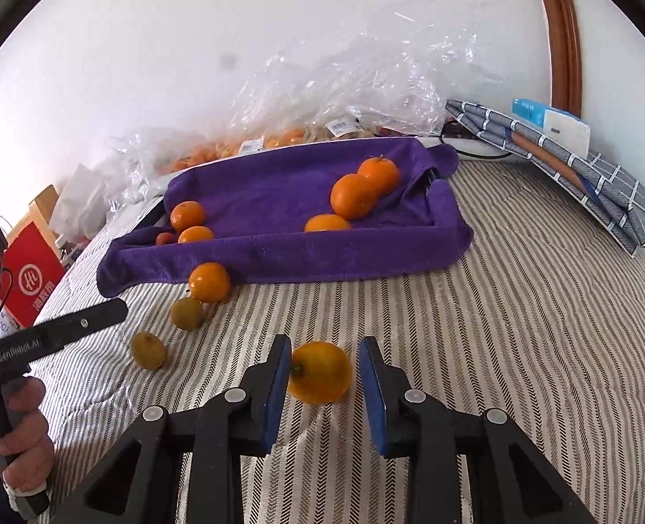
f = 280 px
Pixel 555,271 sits 0.161 m from the camera.
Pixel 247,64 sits 0.411 m from the camera.
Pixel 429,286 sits 0.179 m from the camera.
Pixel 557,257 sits 0.171 m from the camera.
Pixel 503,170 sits 0.295 m from the camera.
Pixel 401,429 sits 0.067 m from the camera.
